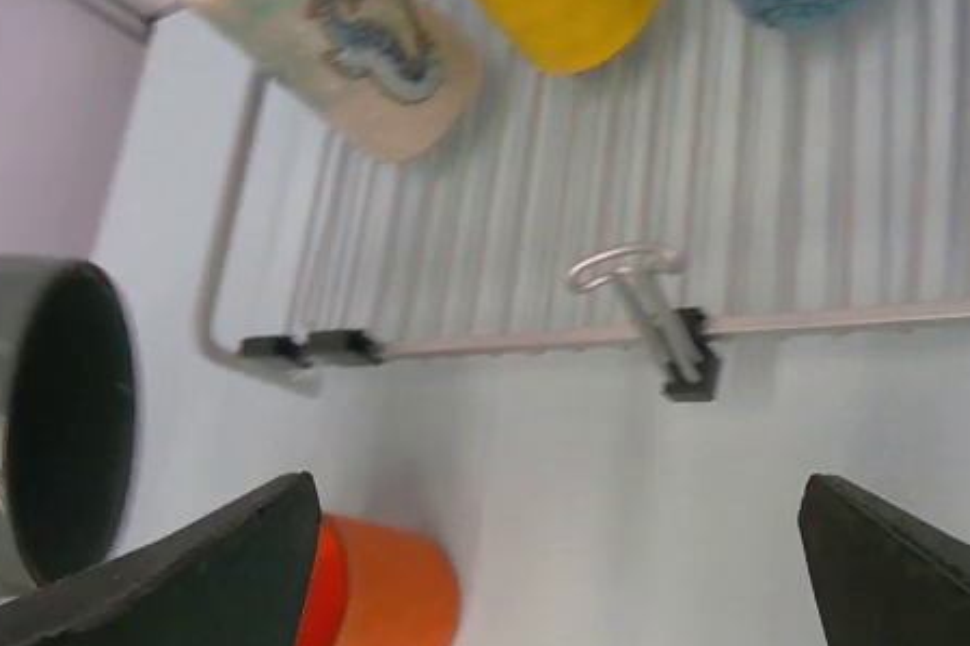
### If the dark grey cup at column 1, row 400 is ranked as more distant from the camera than the orange cup at column 379, row 616, is that ranking correct or wrong?
Wrong

### In a photo editor, should I drag the dark grey cup at column 1, row 400 left or right to bring it horizontally closer to the orange cup at column 379, row 616?
Right

### If the arm drove the camera straight at either of the dark grey cup at column 1, row 400 or the orange cup at column 379, row 616 at the same speed, which would leave less time to stop before impact?
The dark grey cup

### Would a person facing the camera need to reach to their right to get the dark grey cup at column 1, row 400?
Yes

